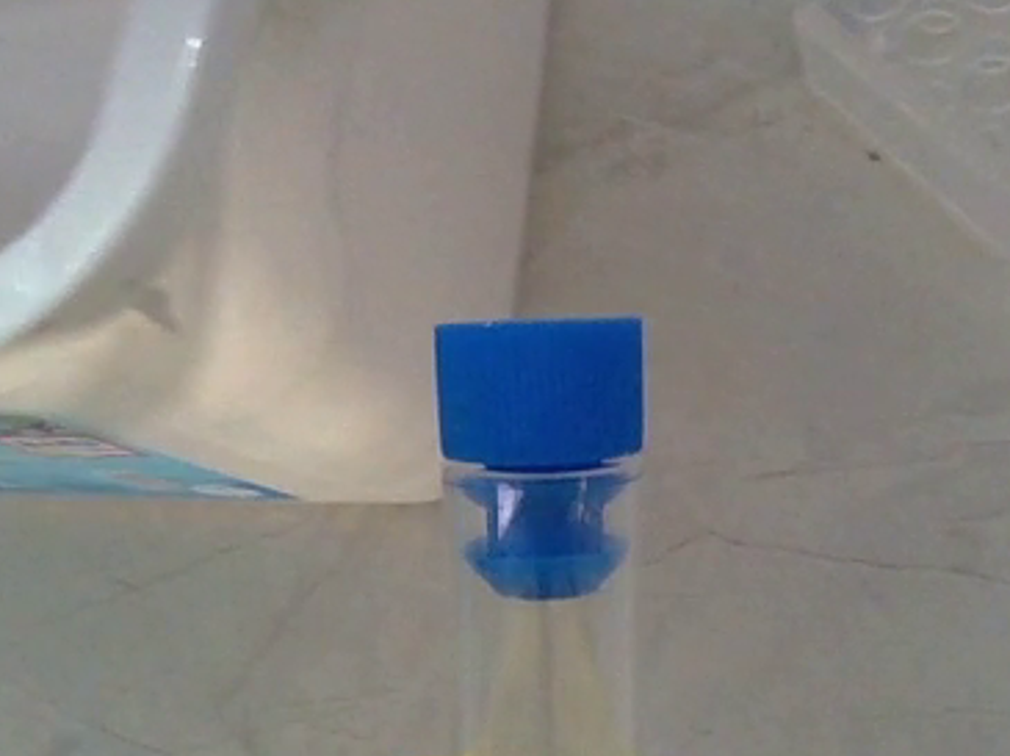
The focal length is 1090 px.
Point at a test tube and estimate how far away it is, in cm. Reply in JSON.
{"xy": [538, 397], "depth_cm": 7.4}
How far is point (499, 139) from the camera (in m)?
0.280
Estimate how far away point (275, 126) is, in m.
0.167
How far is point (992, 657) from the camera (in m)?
0.237
